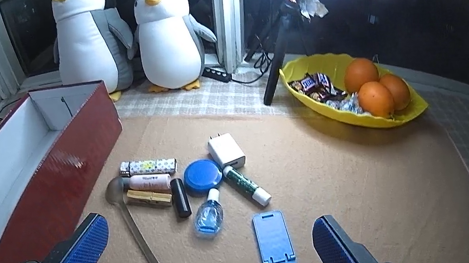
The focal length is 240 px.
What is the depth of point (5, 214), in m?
0.284
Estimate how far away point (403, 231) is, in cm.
22.2
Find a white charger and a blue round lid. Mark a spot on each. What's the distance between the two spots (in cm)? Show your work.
White charger: at (224, 150), depth ~ 32.0 cm
Blue round lid: at (202, 176), depth ~ 30.2 cm
Offset in the image plane ~ 4.3 cm
Depth offset = 32.0 - 30.2 = 1.8 cm
Total distance = sqrt(offset in the image plane**2 + depth offset**2) = sqrt(4.3**2 + 1.8**2) = 4.7 cm
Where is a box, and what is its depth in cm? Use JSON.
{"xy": [25, 191], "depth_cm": 19.2}
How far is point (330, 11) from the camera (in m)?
0.419
